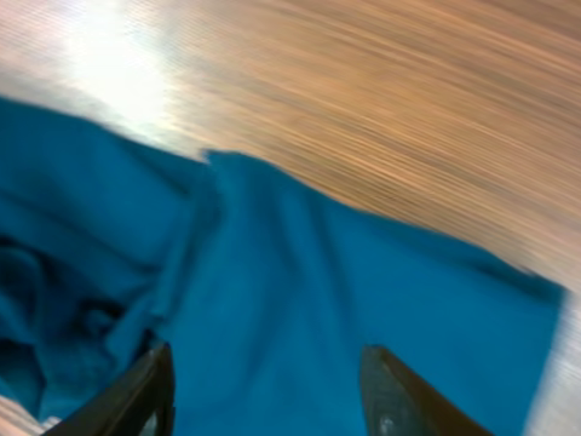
depth from camera for the spot at pixel column 80, row 365
A rough figure will do. Tell me briefly. Answer: 203 mm.
Depth to the spot at pixel column 210, row 257, please. A rough figure will do. Answer in a sentence. Answer: I'd say 224 mm.
How far back from the lens is the spot at pixel column 400, row 333? A rough figure will do. Tell me briefly. Answer: About 237 mm.
Taking 400 mm as the threshold, is the spot at pixel column 346, row 153 beyond it from the camera? Answer: No.
The spot at pixel column 346, row 153 to the spot at pixel column 251, row 280, how far? A rough figure will do. Tell me briefly. Answer: Around 96 mm.
What distance is the spot at pixel column 251, row 280 from the camera at? A rough figure will do. Tell me briefly. Answer: Approximately 225 mm.
how far away is the spot at pixel column 5, row 115 from the camera in this shot
A rough figure will do. Tell me briefly. Answer: Maybe 233 mm.
What's the distance to the spot at pixel column 558, row 353 from the camera position? A rough figure will do. Tell me briefly. Answer: 238 mm.
